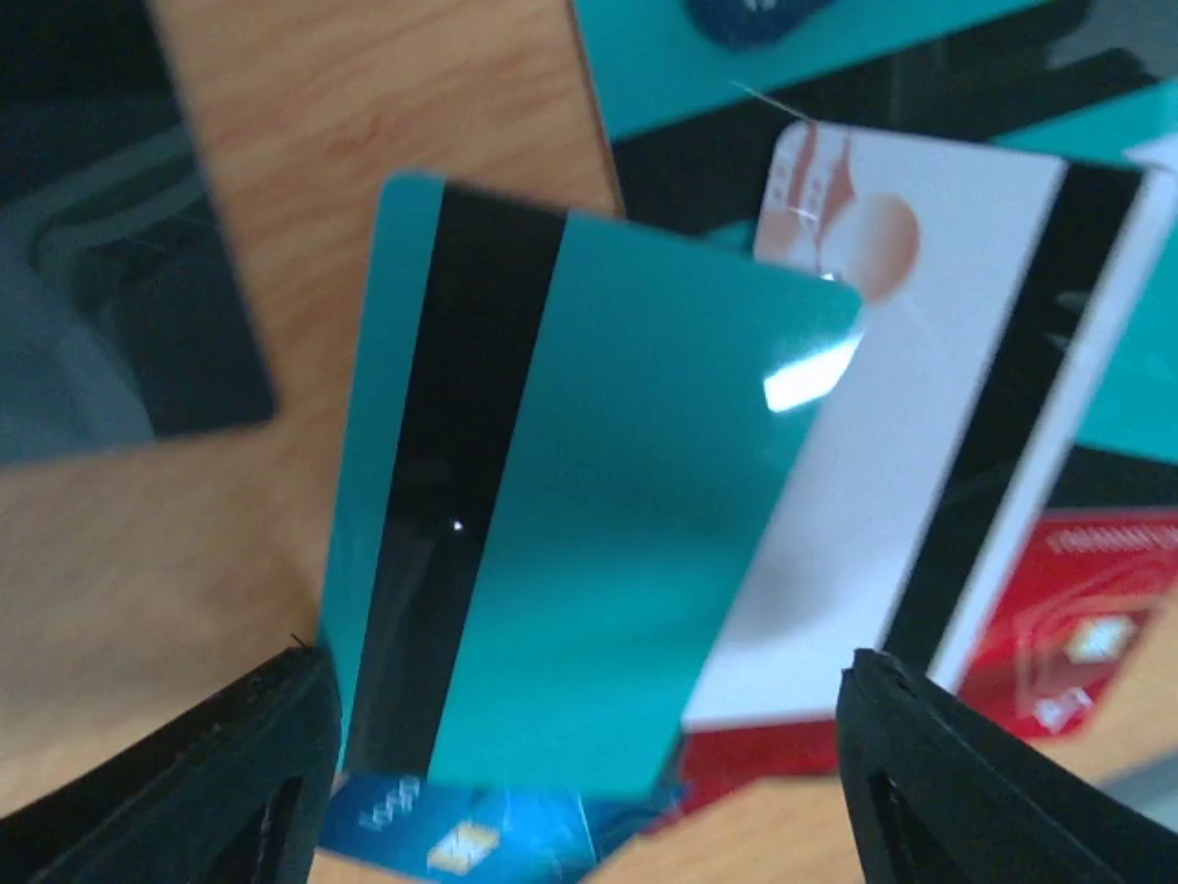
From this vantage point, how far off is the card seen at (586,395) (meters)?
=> About 0.083 m.
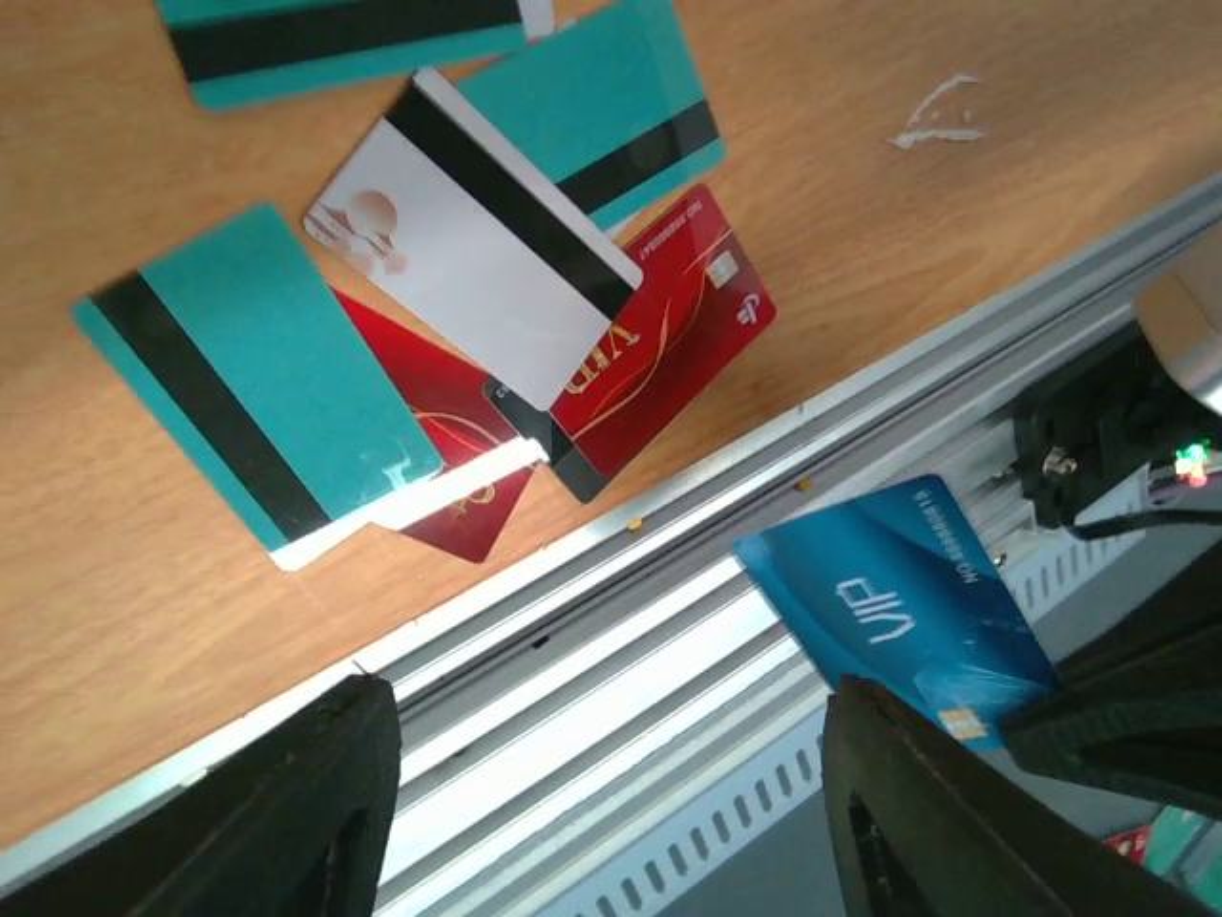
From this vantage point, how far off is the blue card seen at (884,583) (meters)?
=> About 0.168 m.
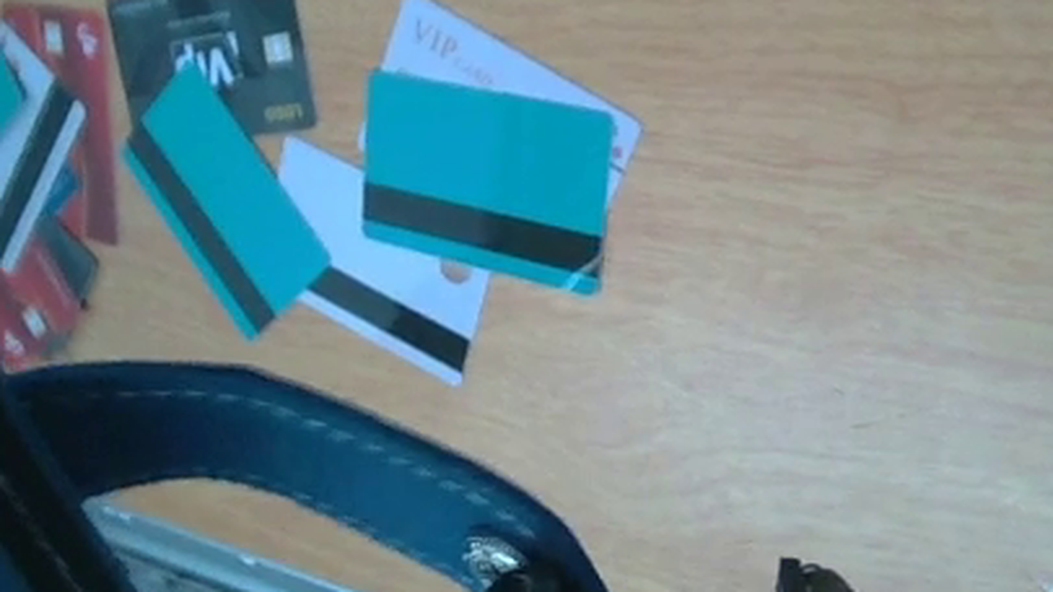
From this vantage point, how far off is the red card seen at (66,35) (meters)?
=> About 0.364 m.
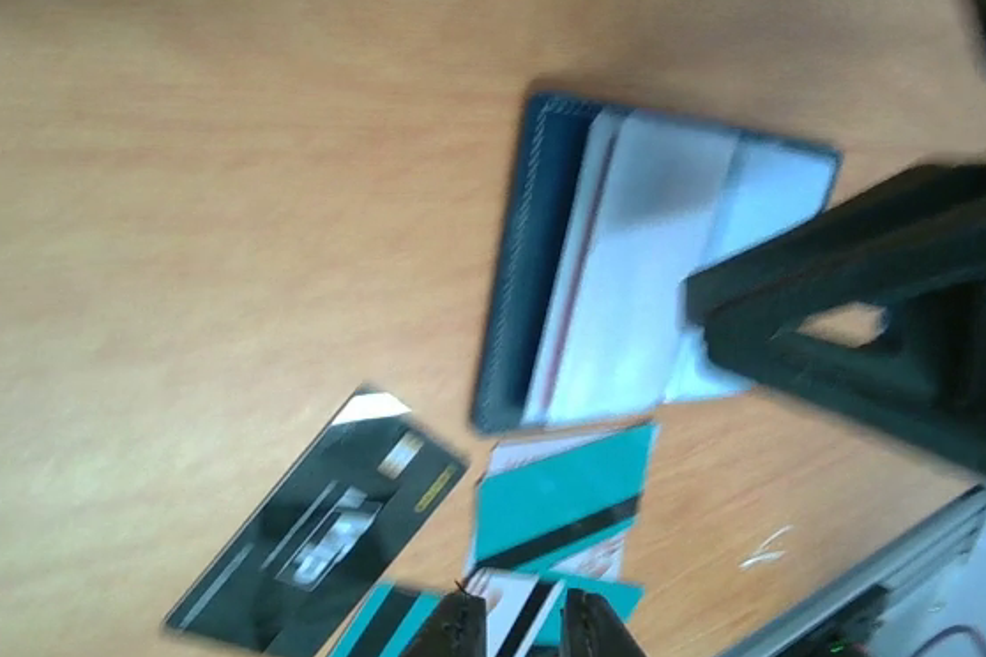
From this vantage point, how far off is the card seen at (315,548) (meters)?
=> About 0.202 m.
